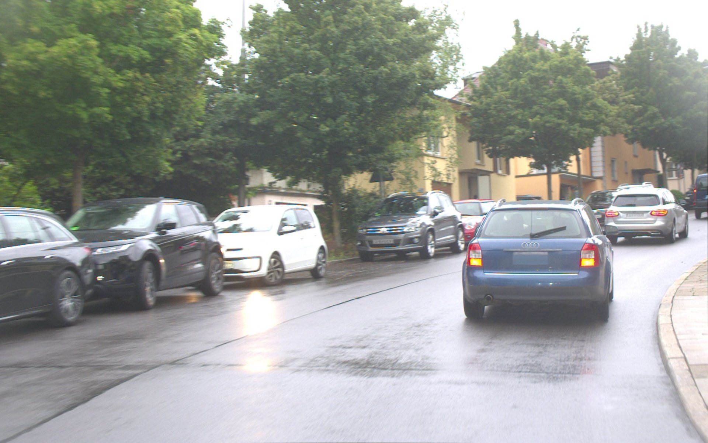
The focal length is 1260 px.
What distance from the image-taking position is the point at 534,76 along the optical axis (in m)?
53.3

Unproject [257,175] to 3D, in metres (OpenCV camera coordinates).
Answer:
(-2.60, -1.12, 34.79)

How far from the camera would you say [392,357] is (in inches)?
470

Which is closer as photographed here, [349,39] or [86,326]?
[86,326]

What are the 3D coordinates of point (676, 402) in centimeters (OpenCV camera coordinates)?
(246, 139, 957)

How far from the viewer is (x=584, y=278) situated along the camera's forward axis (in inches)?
548

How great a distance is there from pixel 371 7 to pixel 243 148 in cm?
473

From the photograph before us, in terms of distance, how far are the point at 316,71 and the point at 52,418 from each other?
23932mm

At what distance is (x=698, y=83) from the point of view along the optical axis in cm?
7178

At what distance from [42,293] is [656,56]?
6199 cm

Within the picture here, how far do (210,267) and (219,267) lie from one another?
1.40ft

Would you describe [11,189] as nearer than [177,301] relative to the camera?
No

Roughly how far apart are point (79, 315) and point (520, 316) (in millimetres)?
5410

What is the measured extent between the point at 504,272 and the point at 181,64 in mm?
9692

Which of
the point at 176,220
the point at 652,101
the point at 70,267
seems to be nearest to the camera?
the point at 70,267

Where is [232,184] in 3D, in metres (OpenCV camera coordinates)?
(-3.32, -0.91, 35.29)

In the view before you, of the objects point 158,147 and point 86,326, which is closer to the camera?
point 86,326

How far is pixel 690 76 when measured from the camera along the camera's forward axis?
71.9 meters

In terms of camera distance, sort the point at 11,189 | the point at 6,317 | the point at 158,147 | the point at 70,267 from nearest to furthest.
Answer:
the point at 6,317 → the point at 70,267 → the point at 158,147 → the point at 11,189

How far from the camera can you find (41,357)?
12.3 m

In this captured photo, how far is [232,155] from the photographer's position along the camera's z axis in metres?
35.2

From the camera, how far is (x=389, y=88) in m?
32.0

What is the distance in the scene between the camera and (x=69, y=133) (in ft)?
69.9
